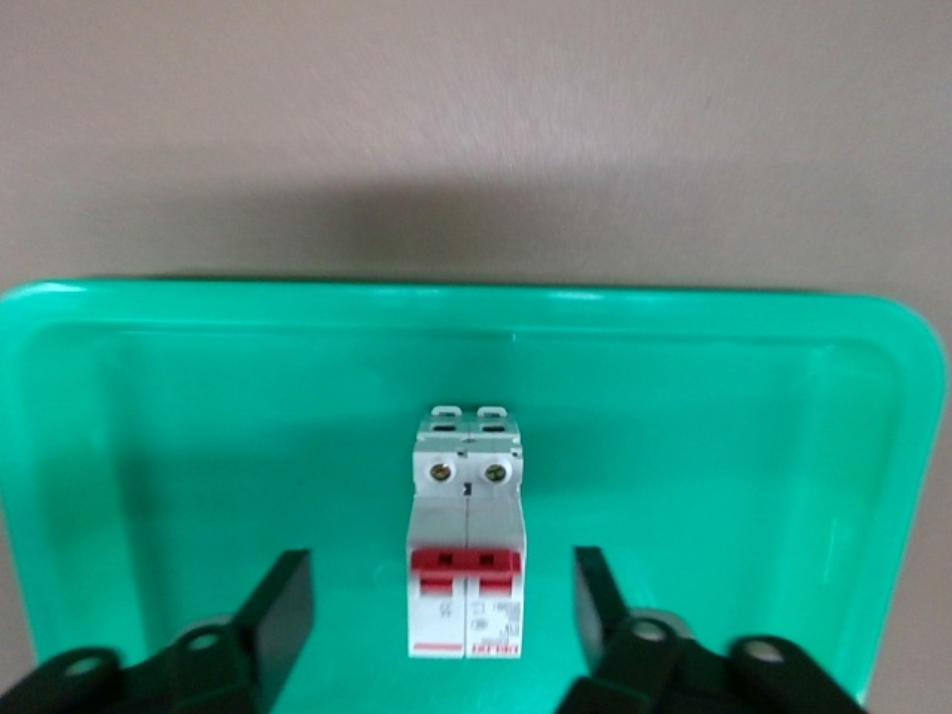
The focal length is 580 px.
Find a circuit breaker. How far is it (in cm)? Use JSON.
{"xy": [467, 527], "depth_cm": 17.5}
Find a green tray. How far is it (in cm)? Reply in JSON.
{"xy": [732, 439], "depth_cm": 23.2}
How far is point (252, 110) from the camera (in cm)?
19.6
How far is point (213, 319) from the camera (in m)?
0.19
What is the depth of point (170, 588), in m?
0.25
